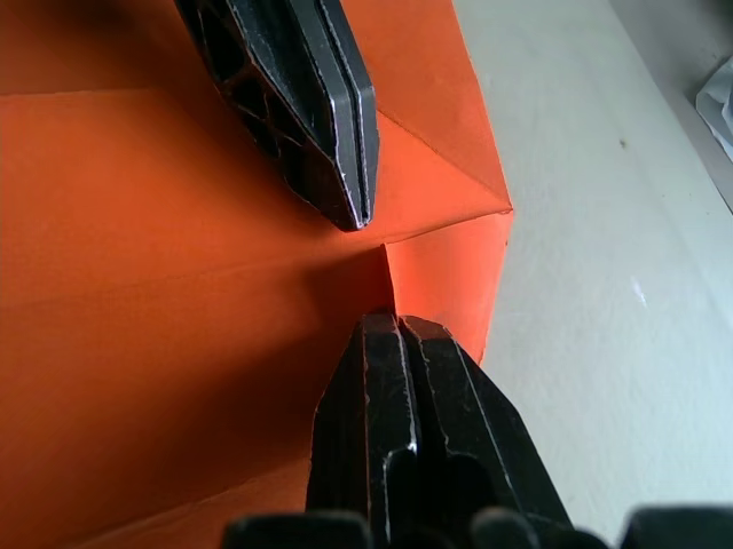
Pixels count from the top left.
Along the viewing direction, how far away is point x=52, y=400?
about 0.077 m
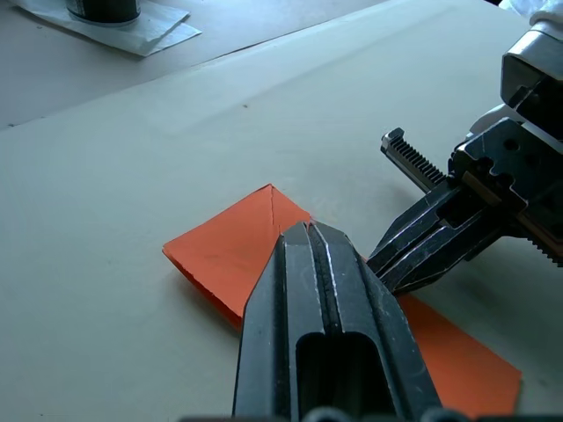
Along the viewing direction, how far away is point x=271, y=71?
about 0.273 m
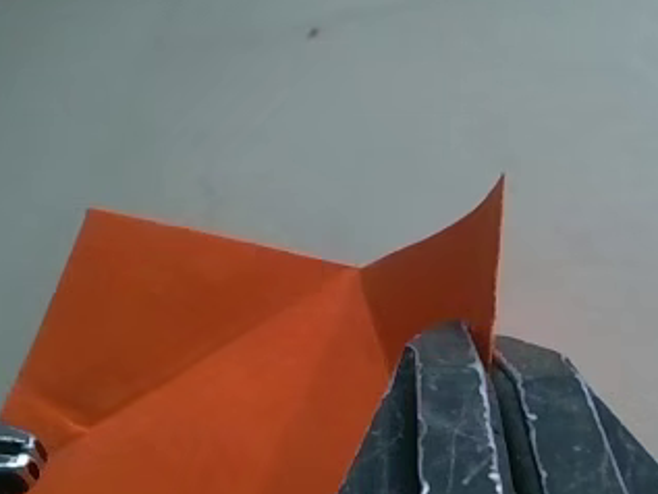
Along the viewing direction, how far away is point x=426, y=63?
about 0.186 m
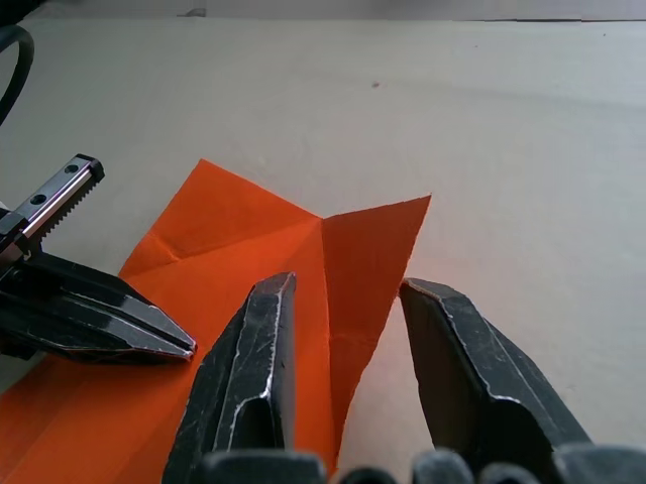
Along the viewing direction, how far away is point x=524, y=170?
about 0.151 m
